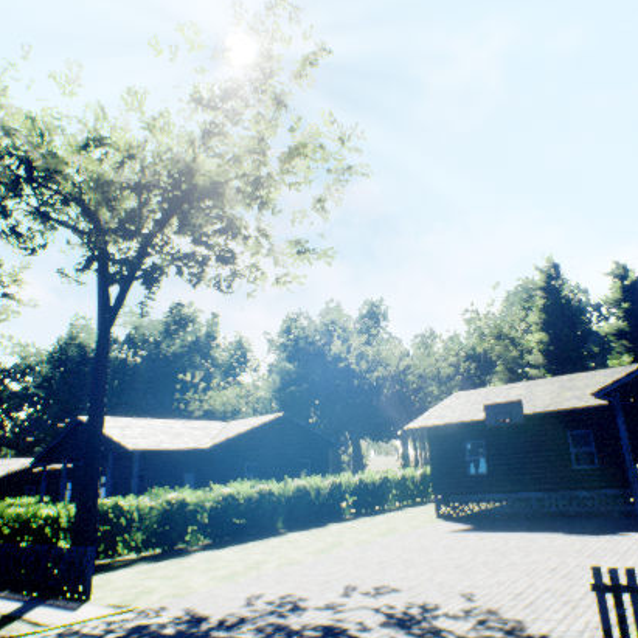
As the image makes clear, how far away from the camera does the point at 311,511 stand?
27363 mm

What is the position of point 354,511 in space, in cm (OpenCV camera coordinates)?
(255, 1269, 3258)

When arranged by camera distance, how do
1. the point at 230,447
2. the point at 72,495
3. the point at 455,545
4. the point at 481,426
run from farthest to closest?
the point at 72,495
the point at 230,447
the point at 481,426
the point at 455,545

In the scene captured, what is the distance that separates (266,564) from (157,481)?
19941 mm

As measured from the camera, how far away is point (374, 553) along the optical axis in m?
16.1

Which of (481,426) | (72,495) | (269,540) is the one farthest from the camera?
(72,495)

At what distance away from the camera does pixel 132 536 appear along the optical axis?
69.6 ft

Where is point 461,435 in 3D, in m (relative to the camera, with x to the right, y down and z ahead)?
(7.24, 5.85, 24.04)

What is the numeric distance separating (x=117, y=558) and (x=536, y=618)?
703 inches

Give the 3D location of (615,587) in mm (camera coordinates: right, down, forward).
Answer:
(3616, 3276, 5605)

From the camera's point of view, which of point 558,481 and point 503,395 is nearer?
point 558,481

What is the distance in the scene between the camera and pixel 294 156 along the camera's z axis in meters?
17.4

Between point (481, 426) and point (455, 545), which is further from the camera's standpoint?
point (481, 426)

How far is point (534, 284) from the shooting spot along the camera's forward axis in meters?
56.2

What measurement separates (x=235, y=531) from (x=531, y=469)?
13.9 meters

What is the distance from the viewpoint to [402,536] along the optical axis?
19.2 meters

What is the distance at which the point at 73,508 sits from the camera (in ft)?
62.3

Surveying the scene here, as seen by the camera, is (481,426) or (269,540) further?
(481,426)

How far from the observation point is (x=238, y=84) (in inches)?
788

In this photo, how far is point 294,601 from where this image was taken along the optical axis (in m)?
11.1

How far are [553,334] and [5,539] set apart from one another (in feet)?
168

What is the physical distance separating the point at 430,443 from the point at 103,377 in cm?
1535

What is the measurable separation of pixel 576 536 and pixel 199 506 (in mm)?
15476
